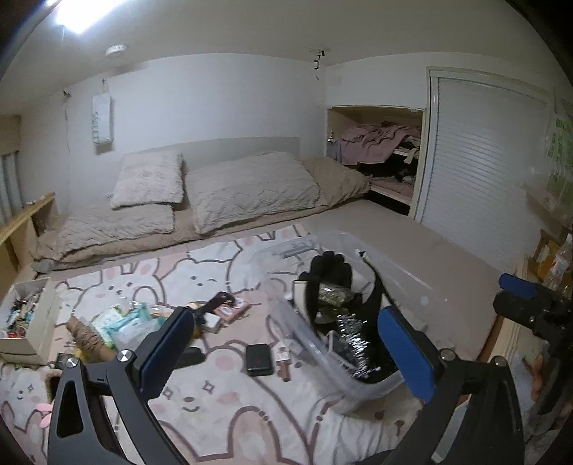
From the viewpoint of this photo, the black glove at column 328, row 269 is 557 mm away.
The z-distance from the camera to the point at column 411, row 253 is 802 mm.
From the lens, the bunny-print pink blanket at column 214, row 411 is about 329 mm away.
